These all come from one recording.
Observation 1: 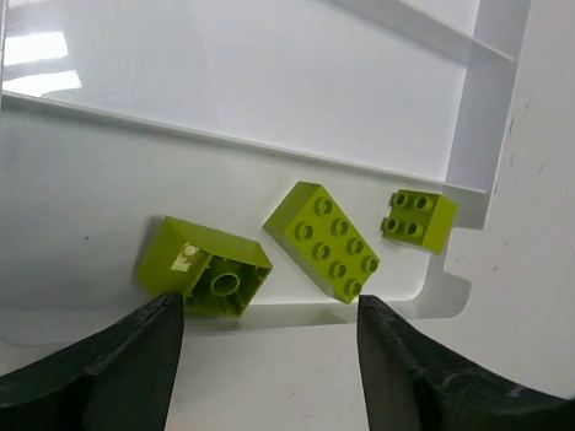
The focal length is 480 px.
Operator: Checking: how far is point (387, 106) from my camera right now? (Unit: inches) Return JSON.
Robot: {"estimate_in": 11.1}
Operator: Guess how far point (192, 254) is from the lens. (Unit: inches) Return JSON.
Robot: {"estimate_in": 7.6}
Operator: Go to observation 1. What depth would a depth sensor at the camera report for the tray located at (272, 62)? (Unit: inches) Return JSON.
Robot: {"estimate_in": 9.2}
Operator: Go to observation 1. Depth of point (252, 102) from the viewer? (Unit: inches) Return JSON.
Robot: {"estimate_in": 9.1}
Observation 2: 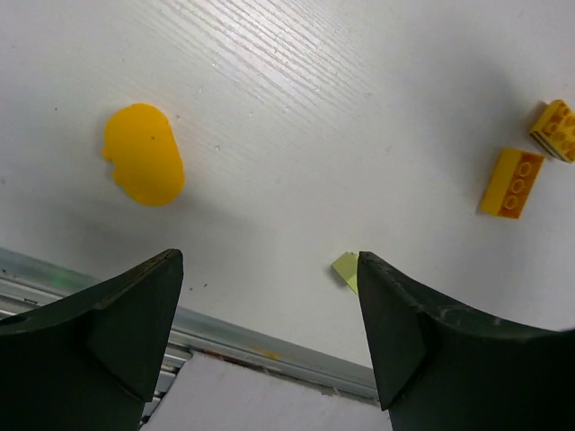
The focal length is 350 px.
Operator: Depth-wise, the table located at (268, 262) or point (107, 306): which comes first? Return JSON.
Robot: {"estimate": "point (107, 306)"}
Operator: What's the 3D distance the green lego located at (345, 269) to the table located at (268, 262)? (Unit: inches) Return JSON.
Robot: {"estimate_in": 2.7}
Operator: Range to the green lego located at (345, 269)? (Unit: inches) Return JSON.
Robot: {"estimate_in": 12.1}
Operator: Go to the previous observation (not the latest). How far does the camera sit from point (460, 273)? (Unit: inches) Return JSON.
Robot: {"estimate_in": 13.9}
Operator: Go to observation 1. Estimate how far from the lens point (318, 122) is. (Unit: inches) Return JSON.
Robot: {"estimate_in": 10.0}
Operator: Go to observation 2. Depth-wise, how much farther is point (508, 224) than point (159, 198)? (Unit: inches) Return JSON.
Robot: {"estimate_in": 5.5}
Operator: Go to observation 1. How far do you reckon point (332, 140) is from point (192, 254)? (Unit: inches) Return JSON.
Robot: {"estimate_in": 4.3}
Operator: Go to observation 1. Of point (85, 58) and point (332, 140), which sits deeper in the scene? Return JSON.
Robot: {"estimate": "point (332, 140)"}
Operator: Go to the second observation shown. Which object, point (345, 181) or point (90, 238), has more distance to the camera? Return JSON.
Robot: {"estimate": "point (345, 181)"}
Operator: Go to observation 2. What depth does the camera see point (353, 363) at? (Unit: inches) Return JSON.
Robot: {"estimate_in": 15.0}
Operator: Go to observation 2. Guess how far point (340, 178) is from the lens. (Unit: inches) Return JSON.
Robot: {"estimate_in": 11.6}
